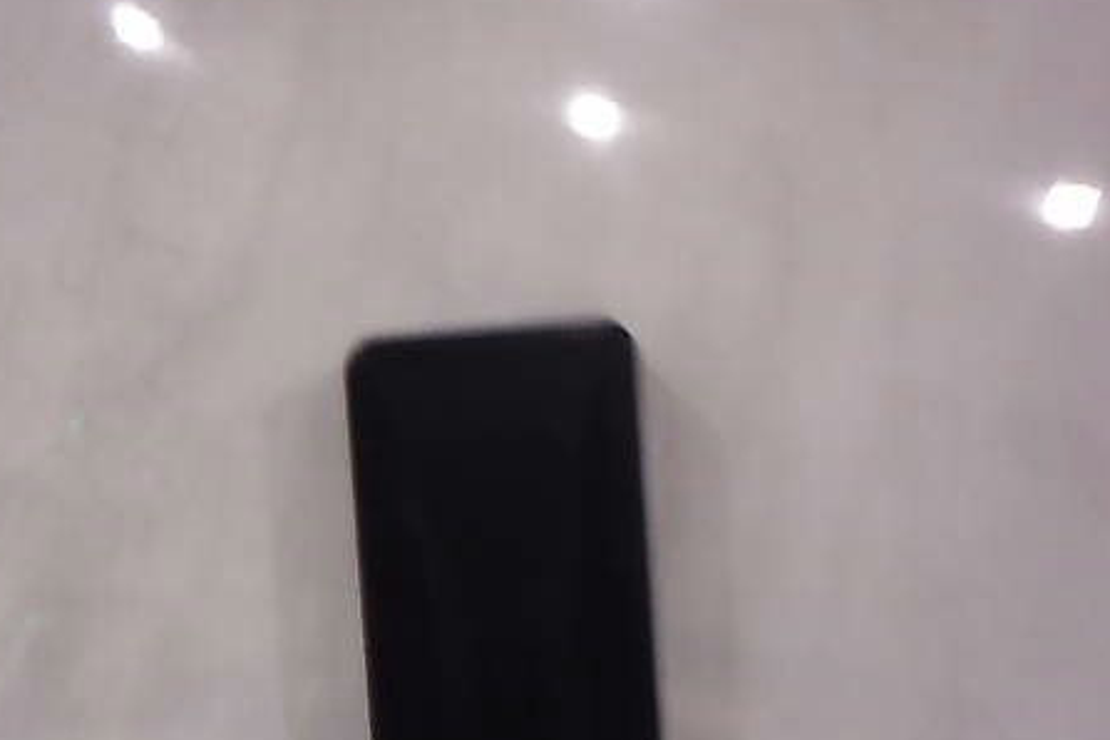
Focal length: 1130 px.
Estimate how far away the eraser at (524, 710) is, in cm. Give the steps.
Physical size ≈ 5.4 cm
Endpoints: (372, 720), (659, 702)
Apparent size = sqrt((659 - 372)^2 + (720 - 702)^2) = 288 px
Distance from the camera = focal length * physical size / apparent size = 1130 * 5.4 / 288 = 21.2 cm
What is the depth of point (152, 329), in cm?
22.8
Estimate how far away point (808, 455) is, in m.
0.21
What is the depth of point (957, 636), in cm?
20.5
